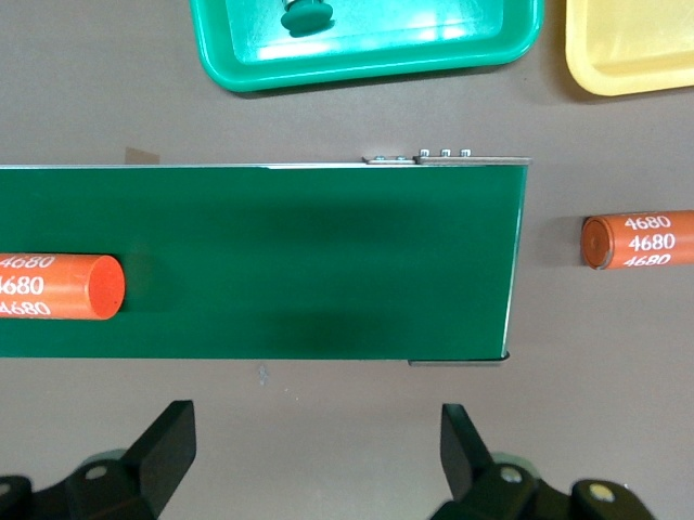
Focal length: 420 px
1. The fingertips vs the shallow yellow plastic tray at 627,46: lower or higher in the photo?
lower
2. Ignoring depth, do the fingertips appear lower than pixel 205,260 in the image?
yes
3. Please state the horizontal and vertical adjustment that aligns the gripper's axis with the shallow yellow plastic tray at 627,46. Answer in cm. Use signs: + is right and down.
22.8, -20.8
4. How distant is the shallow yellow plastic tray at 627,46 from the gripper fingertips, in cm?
35.8
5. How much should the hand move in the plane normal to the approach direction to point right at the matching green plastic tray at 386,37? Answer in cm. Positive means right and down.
4.1, -21.4
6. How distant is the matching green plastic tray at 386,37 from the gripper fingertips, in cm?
28.7
